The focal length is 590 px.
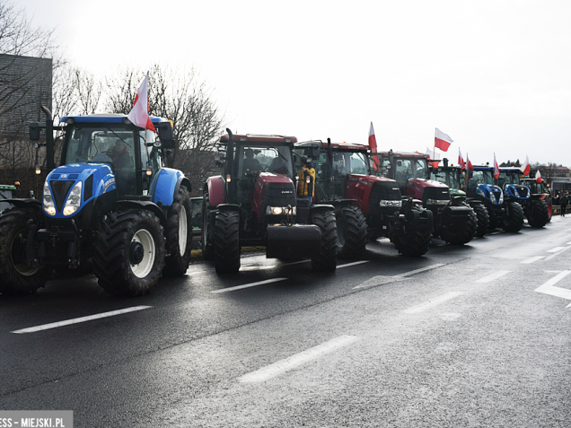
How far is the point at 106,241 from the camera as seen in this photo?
25.8 feet

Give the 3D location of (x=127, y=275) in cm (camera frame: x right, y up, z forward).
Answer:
(-213, -83, 796)

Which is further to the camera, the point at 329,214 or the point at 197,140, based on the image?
the point at 197,140

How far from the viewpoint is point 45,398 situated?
169 inches

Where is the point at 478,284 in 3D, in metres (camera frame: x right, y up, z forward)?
(3.34, -1.23, 10.07)

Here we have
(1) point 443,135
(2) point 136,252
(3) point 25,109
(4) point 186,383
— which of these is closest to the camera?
(4) point 186,383

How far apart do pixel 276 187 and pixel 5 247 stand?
4.85 metres

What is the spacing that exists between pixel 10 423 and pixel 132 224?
4395 mm

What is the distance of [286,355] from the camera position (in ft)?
18.0

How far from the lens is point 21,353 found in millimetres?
5453

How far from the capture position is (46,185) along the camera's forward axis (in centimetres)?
824

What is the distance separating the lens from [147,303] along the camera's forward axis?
7.94 metres

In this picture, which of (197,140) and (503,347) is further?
(197,140)

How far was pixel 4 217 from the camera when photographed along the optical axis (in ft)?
27.1

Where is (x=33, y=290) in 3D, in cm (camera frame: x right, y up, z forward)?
(-360, -109, 850)

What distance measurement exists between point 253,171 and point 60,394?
8192mm

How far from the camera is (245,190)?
39.9ft

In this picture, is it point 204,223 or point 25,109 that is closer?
point 204,223

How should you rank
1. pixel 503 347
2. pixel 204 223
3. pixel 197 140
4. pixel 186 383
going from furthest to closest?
pixel 197 140, pixel 204 223, pixel 503 347, pixel 186 383

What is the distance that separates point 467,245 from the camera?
59.4ft

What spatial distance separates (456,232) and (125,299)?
40.2 feet

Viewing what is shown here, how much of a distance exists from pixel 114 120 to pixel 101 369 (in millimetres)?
5515

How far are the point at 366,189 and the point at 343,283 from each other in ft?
17.5
